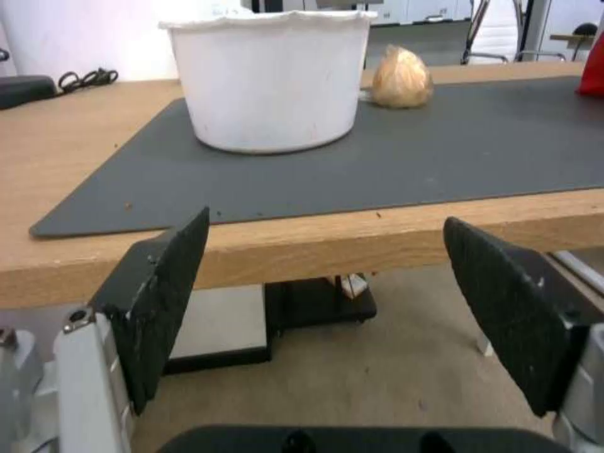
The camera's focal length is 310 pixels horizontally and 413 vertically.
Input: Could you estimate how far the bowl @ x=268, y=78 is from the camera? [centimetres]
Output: I'd estimate 27 centimetres.
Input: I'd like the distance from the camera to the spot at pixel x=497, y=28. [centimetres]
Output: Approximately 231 centimetres.
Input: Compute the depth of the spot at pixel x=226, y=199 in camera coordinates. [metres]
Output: That's 0.24 metres.
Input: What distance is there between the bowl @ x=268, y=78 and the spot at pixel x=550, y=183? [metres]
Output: Looks like 0.24 metres.
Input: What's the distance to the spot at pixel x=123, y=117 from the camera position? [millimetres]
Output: It's about 465 millimetres away.
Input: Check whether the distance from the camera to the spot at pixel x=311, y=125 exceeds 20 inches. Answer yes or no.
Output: no
